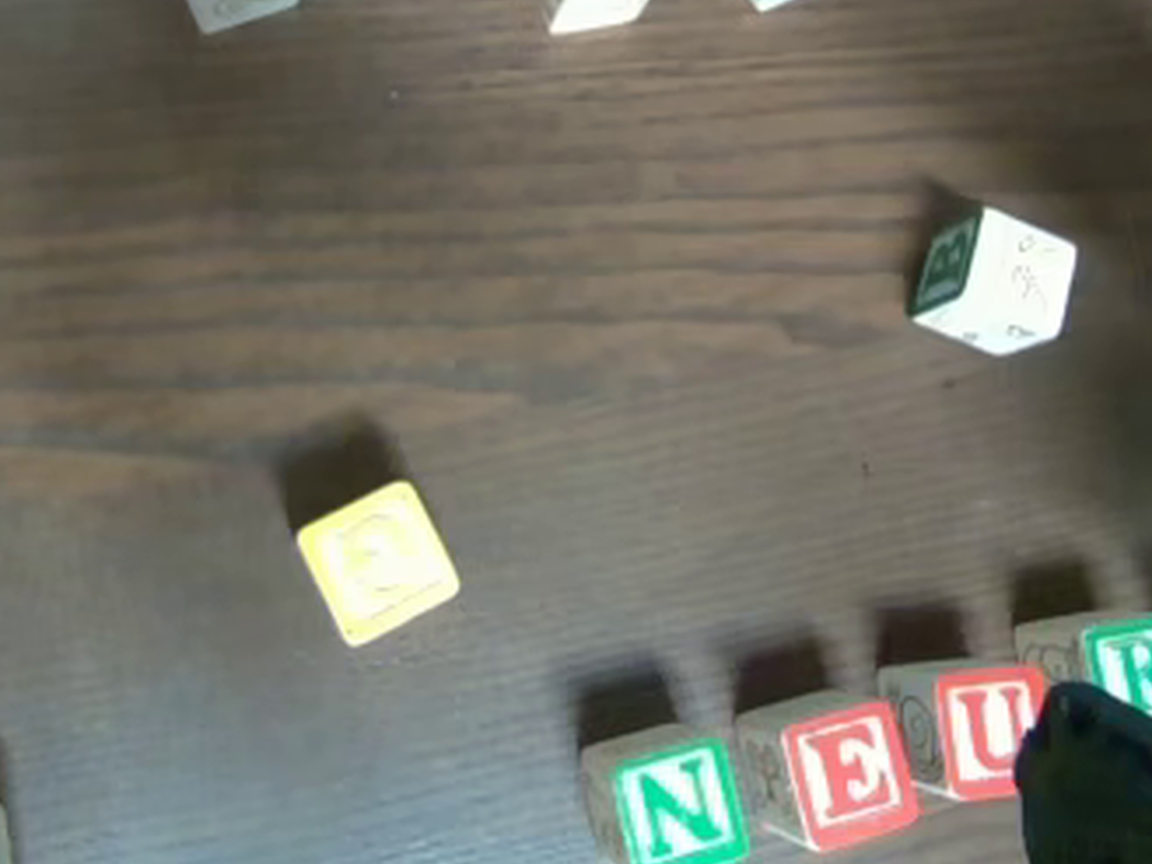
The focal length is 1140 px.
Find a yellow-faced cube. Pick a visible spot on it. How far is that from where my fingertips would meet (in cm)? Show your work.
Where the fingertips would meet: at (451, 749), depth: about 9.5 cm
Yellow-faced cube: at (372, 550), depth: about 27.0 cm
Ahead = object depth - fingertip depth = 27.0 - 9.5 = 17.5 cm
Right of the fingertips: about -2.0 cm
Down from the fingertips: about 1.5 cm
Straight-line distance = sqrt(ahead^2 + right^2 + down^2) = sqrt(17.5^2 + (-2.0)^2 + 1.5^2) = 17.7 cm
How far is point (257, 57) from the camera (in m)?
0.323
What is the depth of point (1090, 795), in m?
0.083
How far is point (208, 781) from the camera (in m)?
0.282
